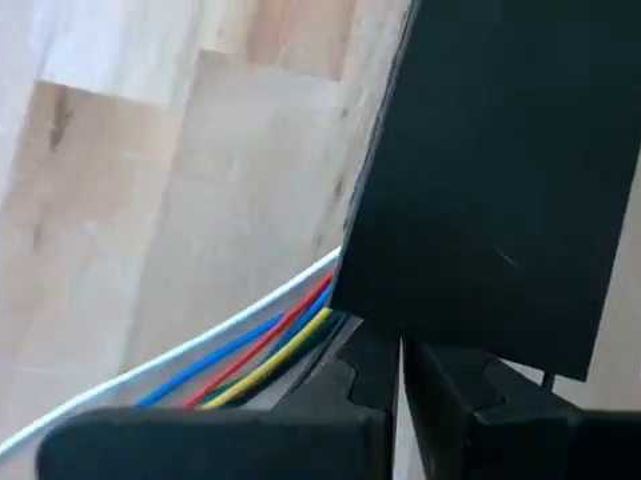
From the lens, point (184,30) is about 14 centimeters away.
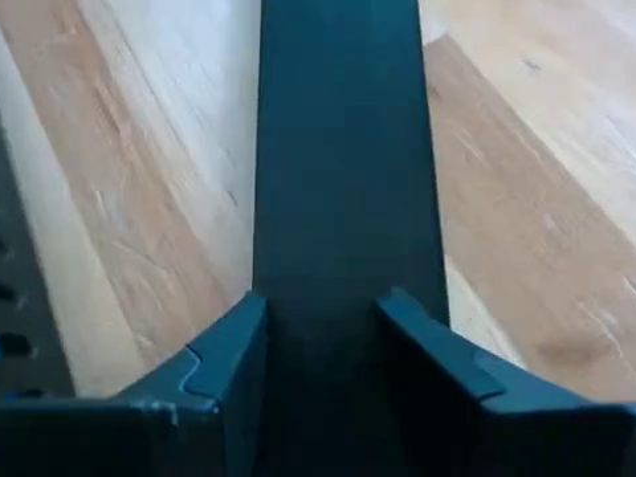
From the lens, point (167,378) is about 6 centimeters away.
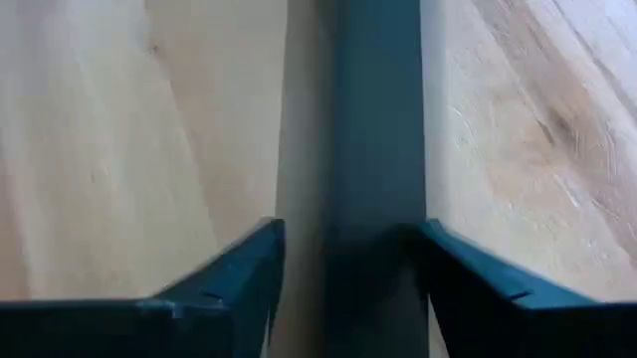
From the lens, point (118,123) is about 17 centimeters away.
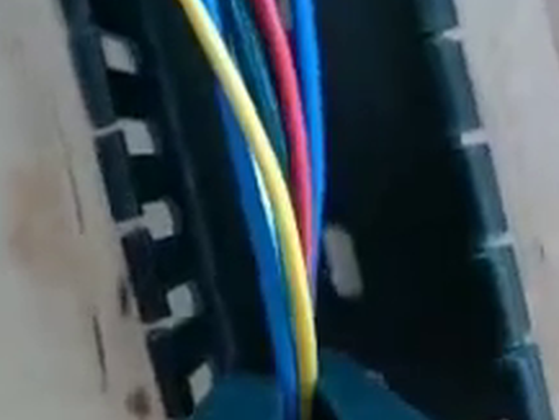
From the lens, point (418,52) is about 15 centimeters away.
